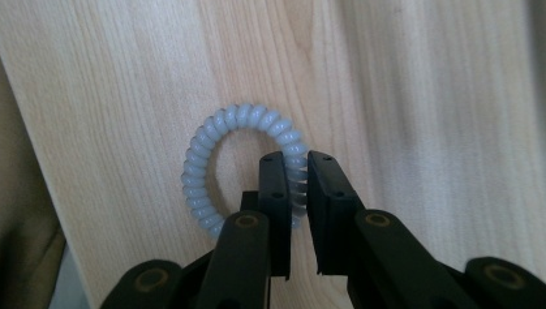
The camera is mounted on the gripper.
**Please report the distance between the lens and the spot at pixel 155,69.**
11.3 centimeters

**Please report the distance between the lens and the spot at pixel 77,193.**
12.2 centimeters

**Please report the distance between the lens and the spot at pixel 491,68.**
11.3 centimeters

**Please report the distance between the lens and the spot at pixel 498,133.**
11.8 centimeters

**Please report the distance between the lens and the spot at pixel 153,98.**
11.5 centimeters

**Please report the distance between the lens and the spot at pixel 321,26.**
11.1 centimeters

